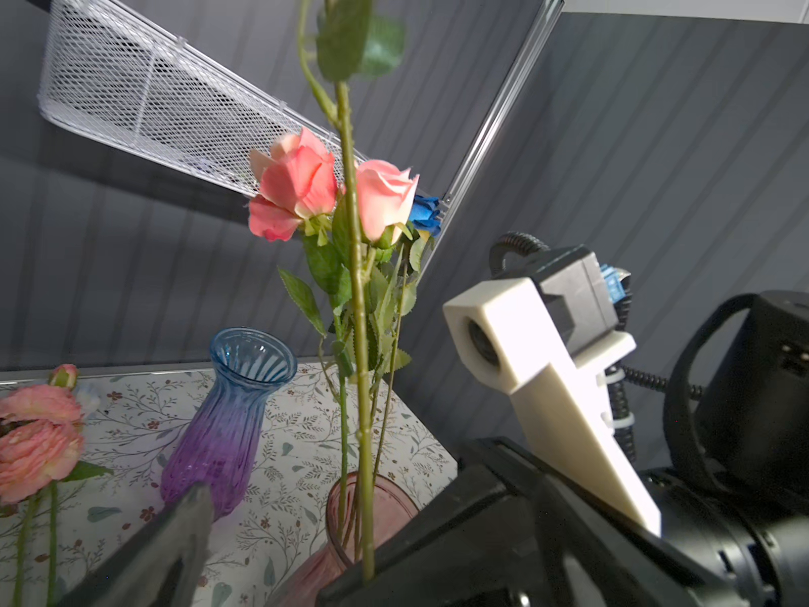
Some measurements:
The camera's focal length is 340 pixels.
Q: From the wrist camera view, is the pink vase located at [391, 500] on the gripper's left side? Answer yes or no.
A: no
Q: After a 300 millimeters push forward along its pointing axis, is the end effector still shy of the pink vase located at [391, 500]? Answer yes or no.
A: no
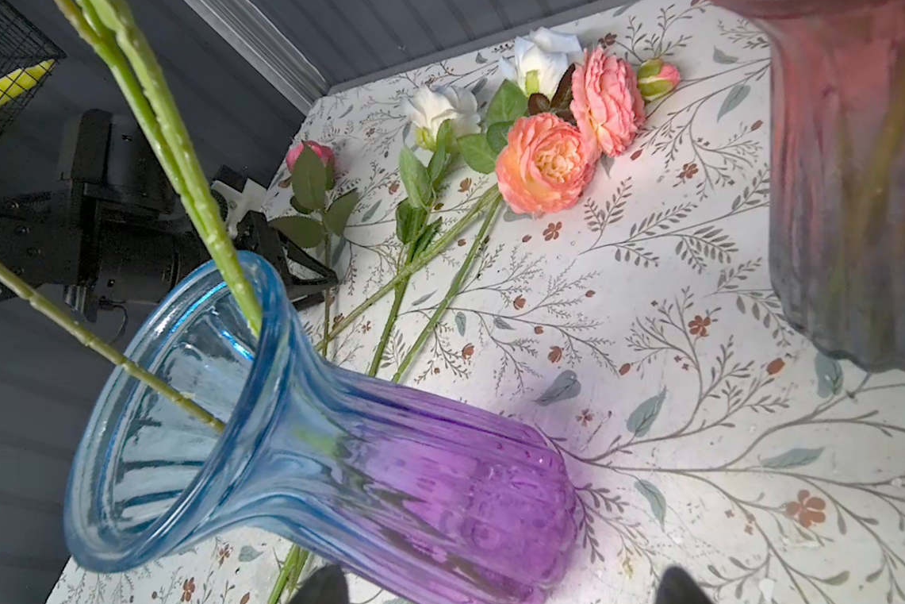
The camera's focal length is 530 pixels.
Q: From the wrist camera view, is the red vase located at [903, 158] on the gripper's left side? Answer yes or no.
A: no
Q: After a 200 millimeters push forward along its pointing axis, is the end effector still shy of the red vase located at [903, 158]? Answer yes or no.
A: no
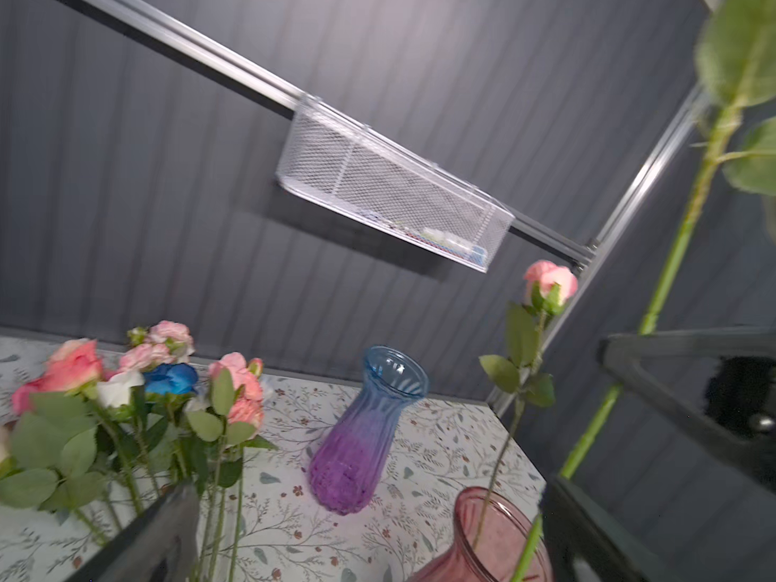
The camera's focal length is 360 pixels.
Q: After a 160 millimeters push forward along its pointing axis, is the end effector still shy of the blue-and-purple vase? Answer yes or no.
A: yes
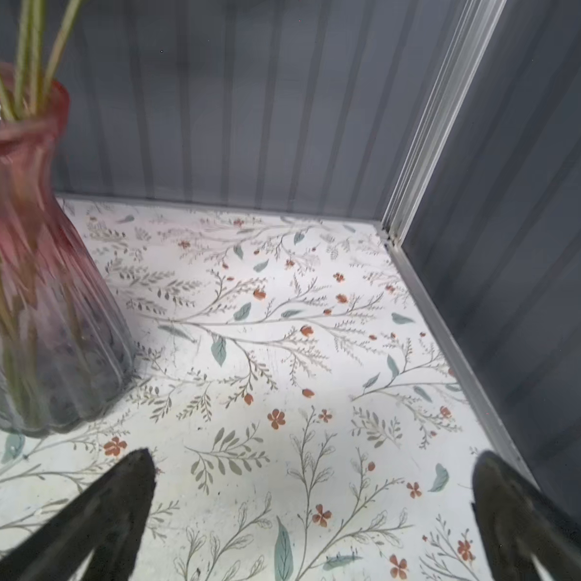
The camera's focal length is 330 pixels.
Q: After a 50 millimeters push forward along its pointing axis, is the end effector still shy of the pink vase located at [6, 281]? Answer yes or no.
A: yes
